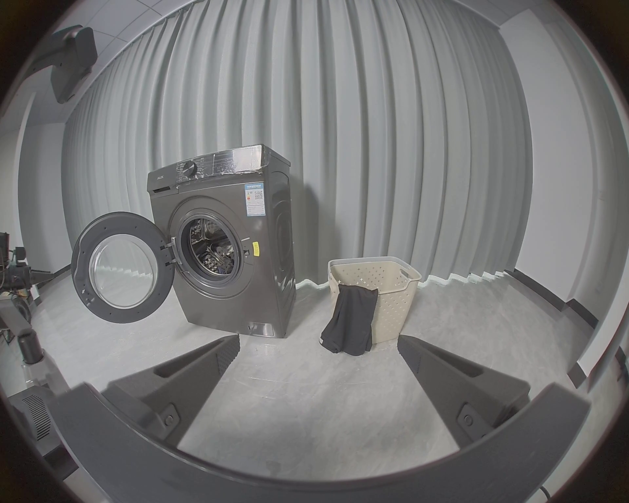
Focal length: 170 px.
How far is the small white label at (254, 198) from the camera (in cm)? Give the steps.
True size ≈ 11.0 cm
Opposite edges: (253, 183), (256, 216)
Apparent size = √((256 − 253)² + (216 − 183)²) = 33 px
Depth = focal length × true size / apparent size = 170 × 11.0 / 33 = 56.7 cm
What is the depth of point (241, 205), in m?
0.553
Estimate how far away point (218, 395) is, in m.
0.475
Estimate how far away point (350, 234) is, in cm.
113.5
